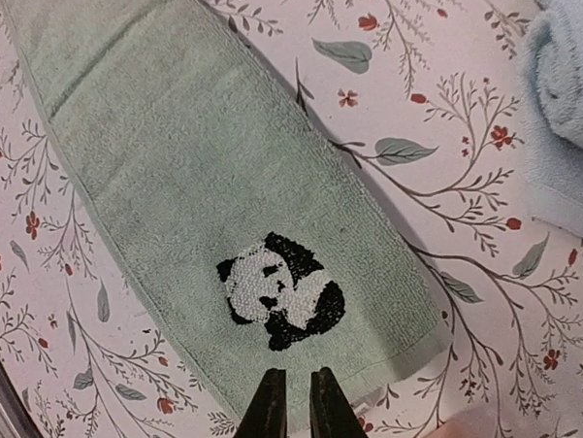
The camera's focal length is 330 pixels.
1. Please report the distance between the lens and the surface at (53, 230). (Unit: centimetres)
Approx. 18.3 cm.
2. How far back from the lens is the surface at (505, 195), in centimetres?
Approx. 15.0 cm.
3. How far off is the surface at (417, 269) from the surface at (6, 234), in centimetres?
Approx. 28.4 cm.
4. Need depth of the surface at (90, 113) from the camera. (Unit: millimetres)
Approx. 171 mm.
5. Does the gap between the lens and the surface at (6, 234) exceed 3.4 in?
Yes.
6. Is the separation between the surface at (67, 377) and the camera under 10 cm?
No.
